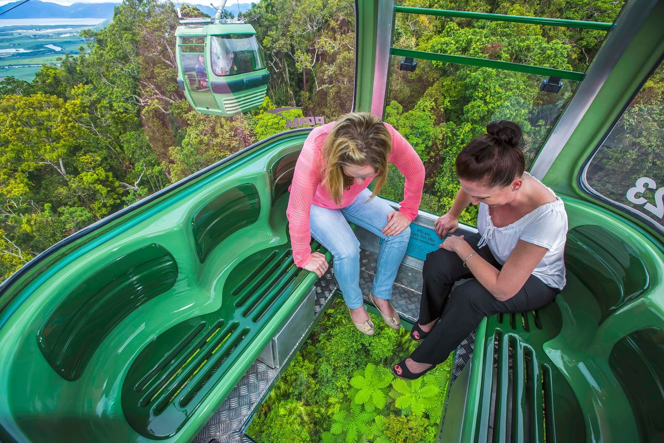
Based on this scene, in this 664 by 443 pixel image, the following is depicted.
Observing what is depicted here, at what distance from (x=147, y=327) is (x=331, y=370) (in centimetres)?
141

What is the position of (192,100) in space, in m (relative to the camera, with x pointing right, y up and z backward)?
(-2.33, 2.01, -5.02)

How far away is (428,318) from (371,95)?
1540mm

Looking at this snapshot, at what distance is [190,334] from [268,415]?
45.4 inches

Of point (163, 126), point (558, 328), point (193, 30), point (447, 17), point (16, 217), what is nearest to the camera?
point (558, 328)

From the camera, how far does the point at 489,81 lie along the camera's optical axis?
2201mm

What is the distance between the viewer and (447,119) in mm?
5383

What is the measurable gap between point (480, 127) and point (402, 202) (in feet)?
4.57

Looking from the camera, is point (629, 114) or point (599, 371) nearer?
point (599, 371)

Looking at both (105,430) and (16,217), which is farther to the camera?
(16,217)

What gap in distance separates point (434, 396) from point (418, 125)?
5865 mm

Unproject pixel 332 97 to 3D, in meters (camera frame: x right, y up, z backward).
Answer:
(0.02, 2.94, -7.11)

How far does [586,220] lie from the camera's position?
1.47 metres

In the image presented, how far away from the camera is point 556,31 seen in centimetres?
229

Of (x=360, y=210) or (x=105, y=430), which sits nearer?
(x=105, y=430)

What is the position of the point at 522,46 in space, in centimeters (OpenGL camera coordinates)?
(151, 139, -238)

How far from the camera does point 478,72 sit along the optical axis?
6.93 feet

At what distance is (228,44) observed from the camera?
4.87 meters

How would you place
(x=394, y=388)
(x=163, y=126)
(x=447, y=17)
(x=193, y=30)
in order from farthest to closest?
1. (x=163, y=126)
2. (x=193, y=30)
3. (x=394, y=388)
4. (x=447, y=17)

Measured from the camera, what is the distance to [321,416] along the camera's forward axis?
6.96 feet

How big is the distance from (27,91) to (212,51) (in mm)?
8543

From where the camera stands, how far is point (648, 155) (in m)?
1.58

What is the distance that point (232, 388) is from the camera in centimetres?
121
